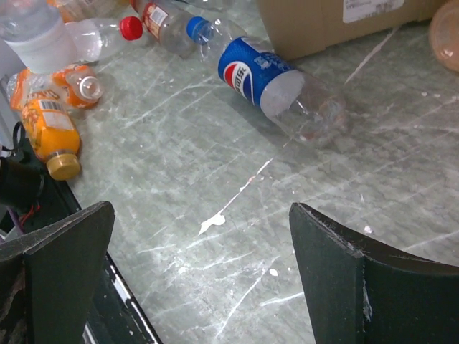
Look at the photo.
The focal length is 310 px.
Should a hand pushing the orange juice bottle @ (52, 134) toward the gripper rest on its left side, camera's view?
A. yes
B. no
=> A.
Working left-to-right across the frame, which of the orange juice bottle @ (52, 134) and the Pepsi bottle @ (302, 104) gets handled last, the Pepsi bottle @ (302, 104) or the orange juice bottle @ (52, 134)?
A. the Pepsi bottle
B. the orange juice bottle
=> A.
Suppose the Pepsi bottle @ (302, 104) gets flicked horizontally so it leaves the picture as soon as possible. Does it go left or right?
A. left
B. right
=> B.
